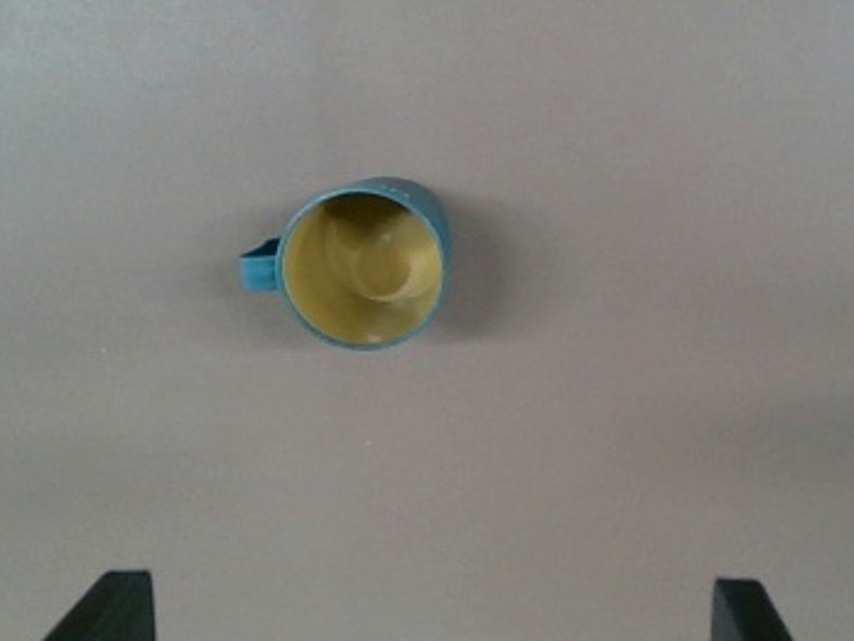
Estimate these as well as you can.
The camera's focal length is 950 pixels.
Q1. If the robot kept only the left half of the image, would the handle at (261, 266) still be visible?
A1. Yes.

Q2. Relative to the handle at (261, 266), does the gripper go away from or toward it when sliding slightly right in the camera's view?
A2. Away from.

